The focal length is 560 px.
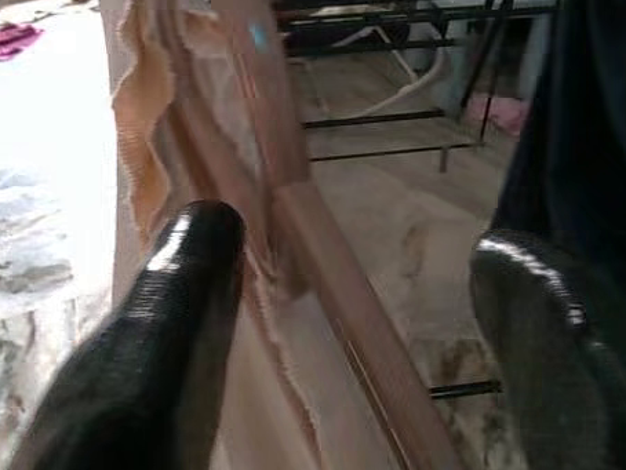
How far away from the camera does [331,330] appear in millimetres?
115

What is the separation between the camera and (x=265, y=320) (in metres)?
0.124

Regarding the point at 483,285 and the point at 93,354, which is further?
the point at 483,285

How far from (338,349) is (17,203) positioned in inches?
51.28

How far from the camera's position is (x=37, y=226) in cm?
118.0

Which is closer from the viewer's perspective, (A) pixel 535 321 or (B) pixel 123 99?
(A) pixel 535 321

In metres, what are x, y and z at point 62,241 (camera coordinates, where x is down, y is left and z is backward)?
(0.013, 0.503, -1.145)

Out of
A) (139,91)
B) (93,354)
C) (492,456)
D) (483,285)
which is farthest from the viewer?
(492,456)

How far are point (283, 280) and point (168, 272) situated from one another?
4.8 centimetres

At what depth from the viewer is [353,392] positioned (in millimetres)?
114

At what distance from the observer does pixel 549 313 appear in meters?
0.075

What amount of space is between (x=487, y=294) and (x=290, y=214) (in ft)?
0.143

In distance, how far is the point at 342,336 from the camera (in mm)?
112

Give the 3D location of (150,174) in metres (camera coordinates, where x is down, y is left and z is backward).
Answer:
(-0.016, 0.042, -0.146)

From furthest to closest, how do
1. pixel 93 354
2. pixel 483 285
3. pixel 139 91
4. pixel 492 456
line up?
1. pixel 492 456
2. pixel 139 91
3. pixel 483 285
4. pixel 93 354

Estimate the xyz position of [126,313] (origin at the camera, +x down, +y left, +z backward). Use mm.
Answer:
(9, 22, -67)

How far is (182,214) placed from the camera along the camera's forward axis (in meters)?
0.097

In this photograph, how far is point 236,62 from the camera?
0.121 metres

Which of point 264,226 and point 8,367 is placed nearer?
point 264,226

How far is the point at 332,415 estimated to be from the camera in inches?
4.66

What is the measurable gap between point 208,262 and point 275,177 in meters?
0.043

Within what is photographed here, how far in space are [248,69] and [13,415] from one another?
3.060ft

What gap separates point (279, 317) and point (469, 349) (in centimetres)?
86.8
